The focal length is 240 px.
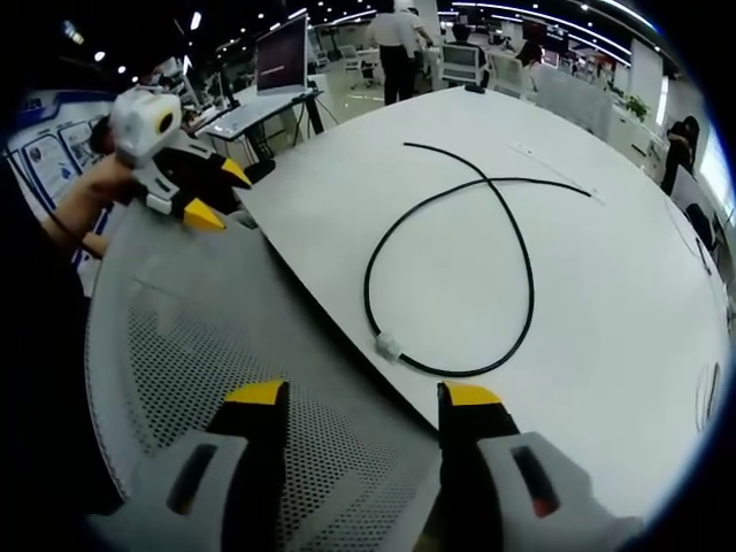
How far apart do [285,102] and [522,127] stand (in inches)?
27.02

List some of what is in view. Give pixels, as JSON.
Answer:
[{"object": "cable gland", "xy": [389, 344]}]

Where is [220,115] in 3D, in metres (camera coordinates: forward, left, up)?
(0.952, 0.839, 0.933)

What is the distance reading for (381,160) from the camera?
1.554 ft

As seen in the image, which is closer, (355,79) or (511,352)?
(511,352)

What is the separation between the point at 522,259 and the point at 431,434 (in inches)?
10.14

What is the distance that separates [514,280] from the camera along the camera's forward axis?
0.918 feet

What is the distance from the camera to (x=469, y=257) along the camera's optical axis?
0.31 metres

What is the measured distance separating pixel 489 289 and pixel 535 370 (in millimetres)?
119

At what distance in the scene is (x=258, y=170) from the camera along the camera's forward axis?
1.688ft

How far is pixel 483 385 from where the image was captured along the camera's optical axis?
22.2cm

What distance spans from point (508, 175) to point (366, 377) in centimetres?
45.1

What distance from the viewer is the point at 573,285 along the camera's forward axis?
0.26 meters

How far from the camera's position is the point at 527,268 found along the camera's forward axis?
284mm

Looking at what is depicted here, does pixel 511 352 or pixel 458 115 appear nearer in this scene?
pixel 511 352

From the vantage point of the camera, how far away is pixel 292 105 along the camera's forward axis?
1.558 feet

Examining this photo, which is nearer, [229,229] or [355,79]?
[229,229]

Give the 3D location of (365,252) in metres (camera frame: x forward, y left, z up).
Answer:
(0.342, 0.004, 0.039)
